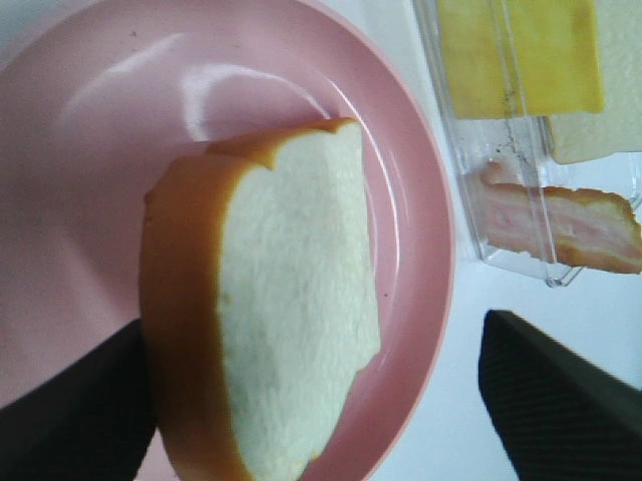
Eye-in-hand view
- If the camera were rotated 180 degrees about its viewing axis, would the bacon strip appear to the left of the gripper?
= yes
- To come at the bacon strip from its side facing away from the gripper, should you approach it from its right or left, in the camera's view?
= right
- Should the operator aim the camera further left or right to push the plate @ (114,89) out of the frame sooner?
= right
